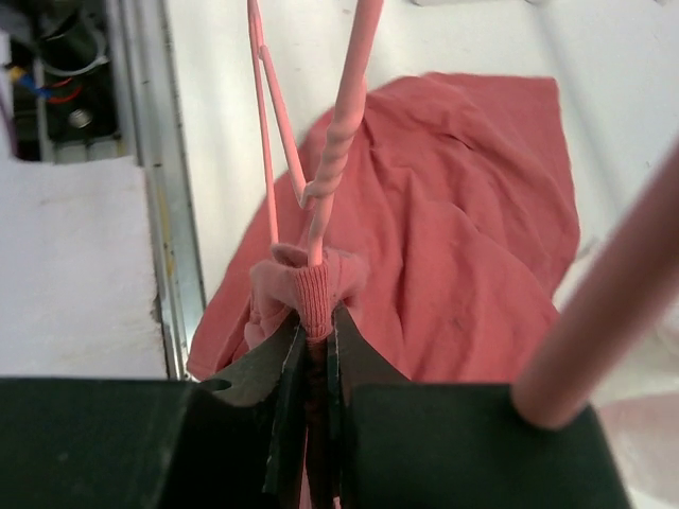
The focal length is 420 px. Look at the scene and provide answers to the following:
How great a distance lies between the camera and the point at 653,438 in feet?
0.828

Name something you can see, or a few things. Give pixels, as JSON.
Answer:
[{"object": "pink wire hanger", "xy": [337, 159]}]

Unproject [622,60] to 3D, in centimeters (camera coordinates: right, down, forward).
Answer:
(36.5, -25.9, 53.2)

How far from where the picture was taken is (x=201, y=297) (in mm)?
403

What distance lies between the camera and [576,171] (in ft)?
1.588

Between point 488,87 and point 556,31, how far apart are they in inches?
5.60

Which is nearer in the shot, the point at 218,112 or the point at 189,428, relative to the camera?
the point at 189,428

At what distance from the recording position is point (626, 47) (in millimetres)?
538

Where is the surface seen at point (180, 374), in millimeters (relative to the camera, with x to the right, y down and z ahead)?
(-147, 106, 383)

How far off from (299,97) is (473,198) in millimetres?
223

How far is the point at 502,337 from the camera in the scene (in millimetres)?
378

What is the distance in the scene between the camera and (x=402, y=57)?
49.5 centimetres

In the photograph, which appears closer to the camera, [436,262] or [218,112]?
[436,262]

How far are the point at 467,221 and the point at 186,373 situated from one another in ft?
1.021

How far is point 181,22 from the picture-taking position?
47.2 centimetres

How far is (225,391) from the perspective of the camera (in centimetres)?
6.9

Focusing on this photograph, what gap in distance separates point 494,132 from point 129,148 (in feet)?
1.299

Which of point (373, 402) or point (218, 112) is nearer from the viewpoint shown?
point (373, 402)
